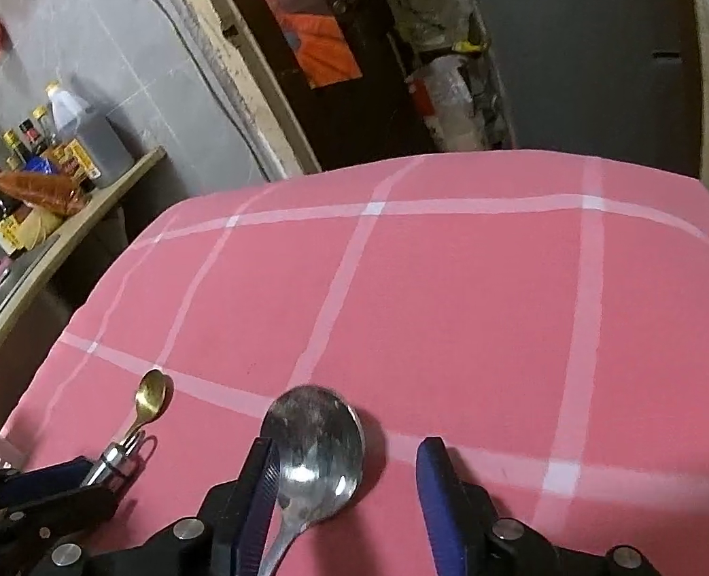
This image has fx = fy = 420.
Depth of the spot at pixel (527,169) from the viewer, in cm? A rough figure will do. ~17 cm.
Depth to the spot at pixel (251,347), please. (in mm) ~178 mm.
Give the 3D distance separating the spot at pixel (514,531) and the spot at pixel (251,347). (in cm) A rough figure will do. ~14 cm.
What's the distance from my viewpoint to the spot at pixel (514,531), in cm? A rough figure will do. ~7 cm.
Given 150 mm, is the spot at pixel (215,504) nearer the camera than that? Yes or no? Yes.
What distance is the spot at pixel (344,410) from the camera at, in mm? ~120 mm.
